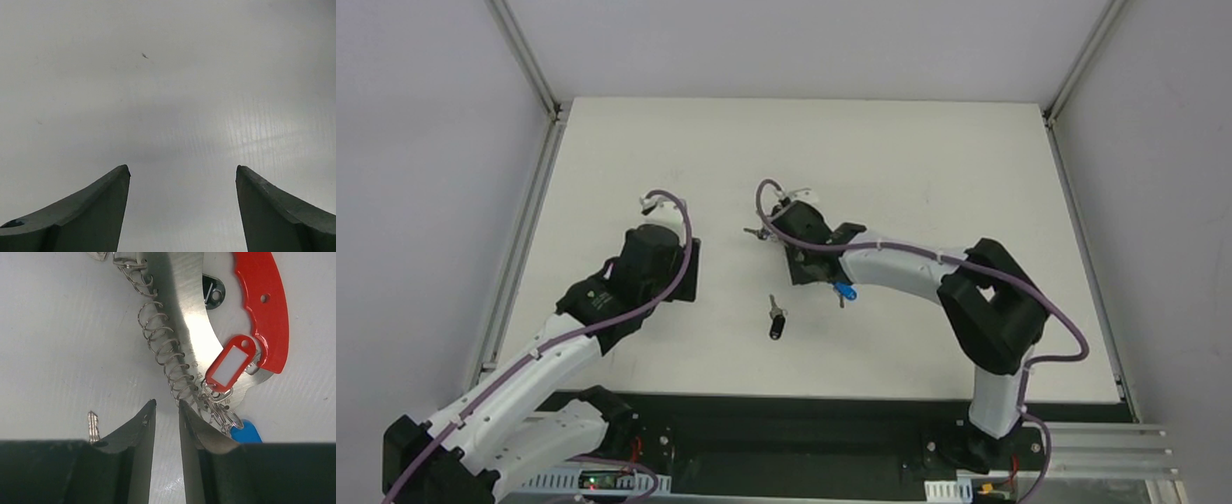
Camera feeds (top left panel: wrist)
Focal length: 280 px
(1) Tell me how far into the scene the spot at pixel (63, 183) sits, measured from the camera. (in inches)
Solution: 11.3 inches
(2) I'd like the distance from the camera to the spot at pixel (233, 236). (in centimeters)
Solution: 26.3 centimeters
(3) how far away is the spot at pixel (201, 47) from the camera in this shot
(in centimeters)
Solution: 27.3 centimeters
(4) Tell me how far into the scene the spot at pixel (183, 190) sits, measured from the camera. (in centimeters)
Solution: 27.1 centimeters
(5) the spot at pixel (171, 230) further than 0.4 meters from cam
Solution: no
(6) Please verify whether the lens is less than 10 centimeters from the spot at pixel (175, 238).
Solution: no
